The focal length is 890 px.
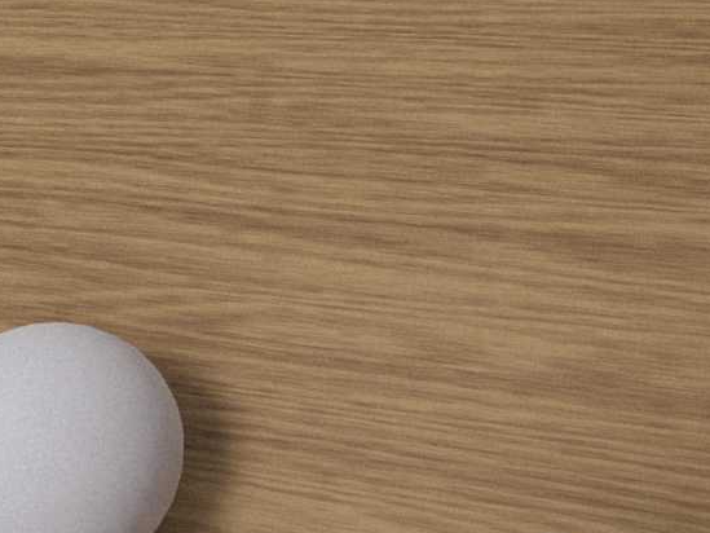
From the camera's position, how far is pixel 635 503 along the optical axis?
0.18m

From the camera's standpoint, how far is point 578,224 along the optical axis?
200mm

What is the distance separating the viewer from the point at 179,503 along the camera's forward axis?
0.20 metres

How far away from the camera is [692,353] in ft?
0.61

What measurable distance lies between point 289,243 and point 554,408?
0.235ft

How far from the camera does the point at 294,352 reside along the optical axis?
0.20 meters

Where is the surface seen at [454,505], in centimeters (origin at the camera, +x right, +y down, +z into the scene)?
(2.1, 5.0, 18.5)

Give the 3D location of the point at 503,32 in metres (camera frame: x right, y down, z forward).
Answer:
(0.037, -0.057, 0.219)

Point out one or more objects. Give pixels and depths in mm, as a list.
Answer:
- bulb [1,463]: 152 mm

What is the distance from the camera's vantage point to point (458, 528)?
184 millimetres

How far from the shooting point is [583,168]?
0.20 meters

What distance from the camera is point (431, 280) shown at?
0.663ft
